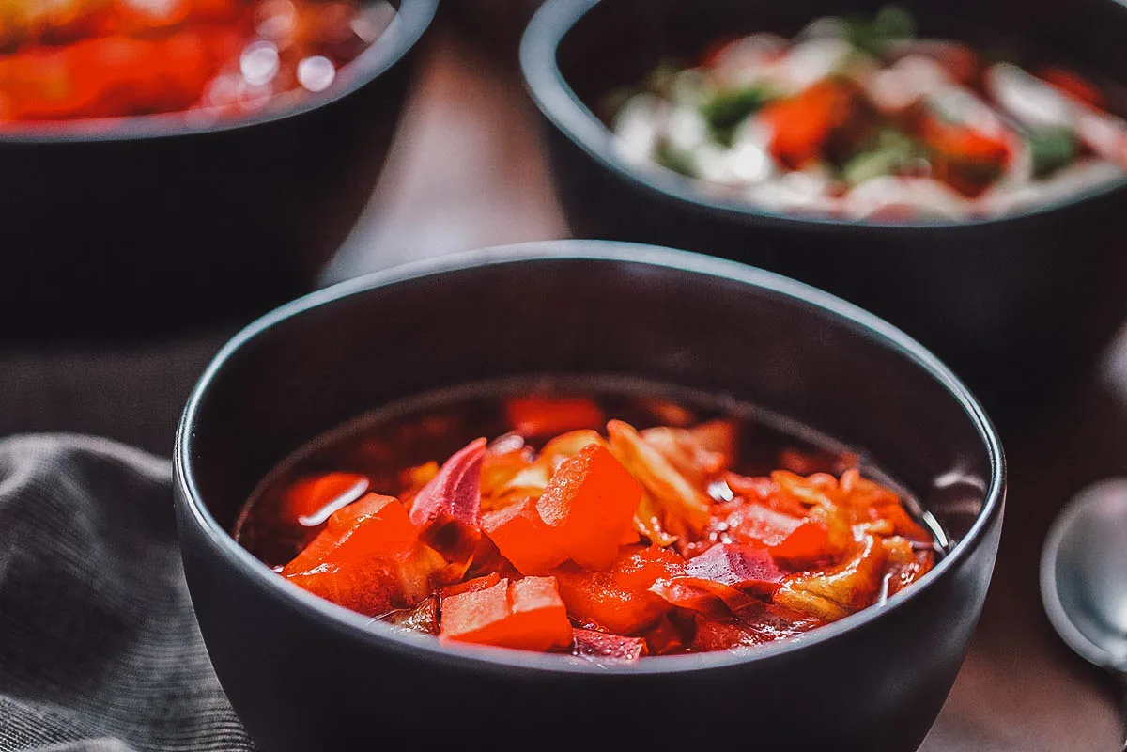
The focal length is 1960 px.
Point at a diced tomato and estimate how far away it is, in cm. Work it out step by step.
Pixel: (367, 558)
Endpoints: (282, 570), (438, 554)
Size in pixels = √((438 - 282)² + (570 - 554)²) = 157 px
Actual size ≈ 2.6 cm
Depth = focal length × actual size / size in pixels = 1960 × 2.6 / 157 = 32.5 cm
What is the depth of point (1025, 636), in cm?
38.8
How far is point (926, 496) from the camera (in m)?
0.358
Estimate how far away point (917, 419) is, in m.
0.355
